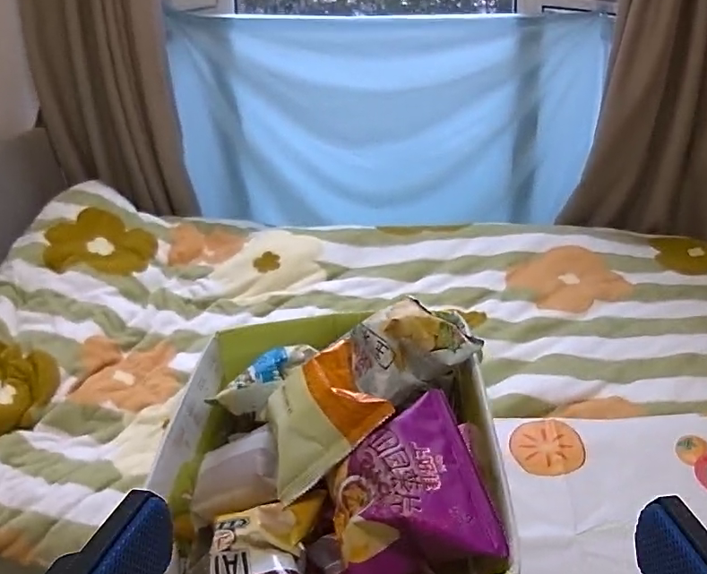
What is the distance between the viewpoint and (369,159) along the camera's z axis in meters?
1.657

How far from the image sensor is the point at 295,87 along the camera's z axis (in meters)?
1.586

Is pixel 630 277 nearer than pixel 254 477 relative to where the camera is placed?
No

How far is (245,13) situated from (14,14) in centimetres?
76.4

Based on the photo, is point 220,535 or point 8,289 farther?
point 8,289

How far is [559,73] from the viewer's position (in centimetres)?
147.4

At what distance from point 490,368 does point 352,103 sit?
963 millimetres

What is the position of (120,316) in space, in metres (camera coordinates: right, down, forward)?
(-0.523, 0.057, 1.157)

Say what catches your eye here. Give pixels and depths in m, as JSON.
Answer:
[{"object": "purple bag", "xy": [422, 488], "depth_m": 0.348}, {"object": "crumpled silvery bag", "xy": [415, 345], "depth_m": 0.482}]

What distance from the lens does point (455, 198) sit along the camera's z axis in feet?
5.526

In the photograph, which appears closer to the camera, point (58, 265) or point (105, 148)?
point (58, 265)

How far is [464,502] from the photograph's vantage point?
34.0cm

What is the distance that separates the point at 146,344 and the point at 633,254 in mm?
1240

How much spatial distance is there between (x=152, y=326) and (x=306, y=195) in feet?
2.388

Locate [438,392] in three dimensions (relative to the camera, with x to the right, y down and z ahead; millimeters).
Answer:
(66, 83, 424)

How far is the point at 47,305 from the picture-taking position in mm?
1107

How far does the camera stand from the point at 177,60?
1572 mm

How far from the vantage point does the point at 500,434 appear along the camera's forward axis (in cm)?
58.6
